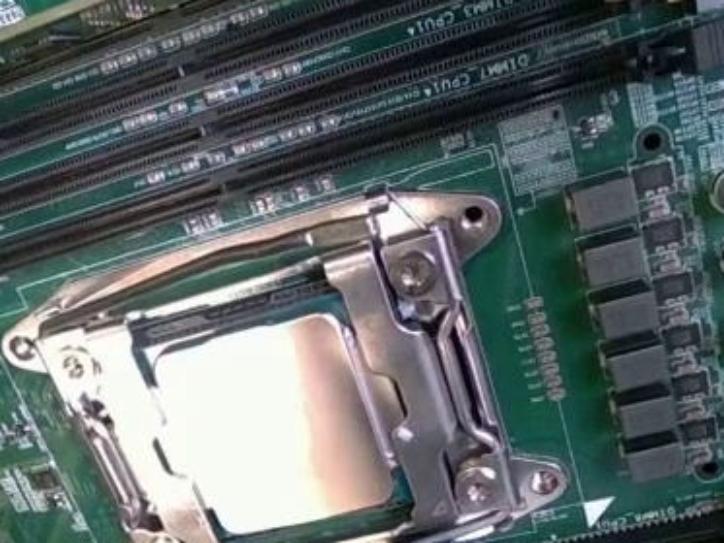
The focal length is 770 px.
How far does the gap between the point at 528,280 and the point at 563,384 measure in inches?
0.88

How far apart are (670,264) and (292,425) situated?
0.075 metres

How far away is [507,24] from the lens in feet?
0.416

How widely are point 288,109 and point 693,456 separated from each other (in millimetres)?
101

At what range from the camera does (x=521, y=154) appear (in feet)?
0.437

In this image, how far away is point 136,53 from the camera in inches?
5.20

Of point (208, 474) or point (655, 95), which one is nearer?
point (655, 95)

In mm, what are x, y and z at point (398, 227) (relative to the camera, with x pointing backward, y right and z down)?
(-137, 7, -7)

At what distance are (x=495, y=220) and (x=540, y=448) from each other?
47 mm

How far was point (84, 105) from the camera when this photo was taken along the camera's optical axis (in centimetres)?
13.6

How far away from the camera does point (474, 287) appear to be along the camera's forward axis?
0.461 feet

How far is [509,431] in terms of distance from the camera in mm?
148

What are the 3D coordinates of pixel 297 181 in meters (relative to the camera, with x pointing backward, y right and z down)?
(-0.137, -0.011, -0.016)

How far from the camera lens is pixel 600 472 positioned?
0.489 ft

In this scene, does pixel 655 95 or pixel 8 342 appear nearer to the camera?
pixel 655 95

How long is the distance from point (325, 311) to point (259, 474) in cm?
3.7

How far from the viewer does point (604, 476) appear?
5.87 inches

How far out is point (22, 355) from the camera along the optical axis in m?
0.154

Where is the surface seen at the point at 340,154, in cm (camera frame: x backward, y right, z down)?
(-13.5, -0.4, -2.0)

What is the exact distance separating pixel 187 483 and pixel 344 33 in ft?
0.296
